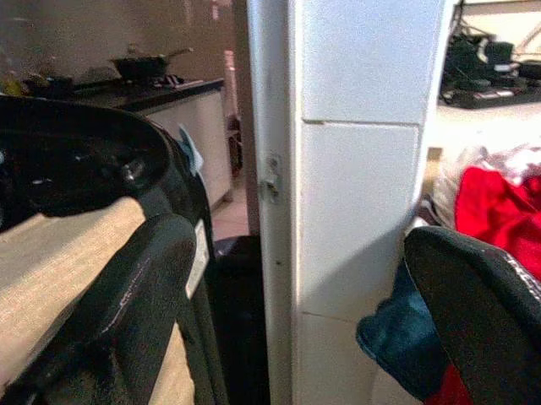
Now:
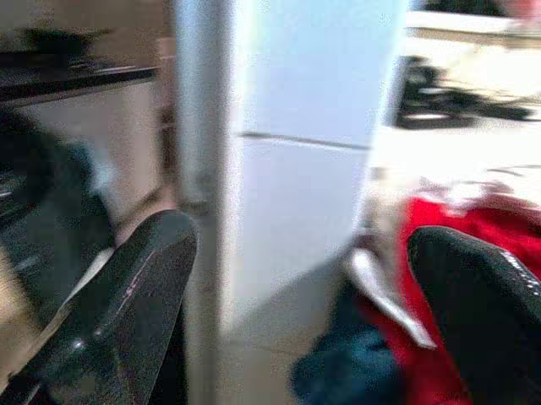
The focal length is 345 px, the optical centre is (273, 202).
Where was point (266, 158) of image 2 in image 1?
[328, 141]
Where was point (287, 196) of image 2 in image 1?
[348, 173]
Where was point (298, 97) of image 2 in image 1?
[353, 84]
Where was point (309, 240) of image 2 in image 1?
[371, 213]
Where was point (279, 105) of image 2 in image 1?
[336, 93]
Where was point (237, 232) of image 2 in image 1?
[306, 209]
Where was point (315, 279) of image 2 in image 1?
[379, 250]
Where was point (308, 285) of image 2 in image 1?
[373, 256]
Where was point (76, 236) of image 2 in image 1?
[180, 209]
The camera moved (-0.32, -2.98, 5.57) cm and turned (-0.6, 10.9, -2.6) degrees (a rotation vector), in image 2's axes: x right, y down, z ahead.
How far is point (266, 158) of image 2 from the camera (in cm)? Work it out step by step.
Match in image 1: (328, 141)
Lens distortion: small
Corrected for the turn = (328, 141) rotated by (0.6, -10.9, 2.6) degrees = (265, 139)
Disparity in y = 139 − 158 = -19 px
Pixels from centre = 139 − 202 = -63 px
Depth = (focal length × move down − pixels from centre × move ahead) ÷ disparity = (345 × (-2.98) − (-63) × 5.57) ÷ (-19) = (-1028.1 − (-350.91)) ÷ (-19) = -677.19 ÷ (-19) = 35.6 cm
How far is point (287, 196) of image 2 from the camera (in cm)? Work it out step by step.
Match in image 1: (348, 173)
Lens distortion: small
Corrected for the turn = (348, 173) rotated by (0.6, -10.9, 2.6) degrees = (283, 172)
Disparity in y = 172 − 196 = -24 px
Pixels from centre = 172 − 202 = -30 px
Depth = (focal length × move down − pixels from centre × move ahead) ÷ disparity = (345 × (-2.98) − (-30) × 5.57) ÷ (-24) = (-1028.1 − (-167.1)) ÷ (-24) = -861 ÷ (-24) = 35.9 cm
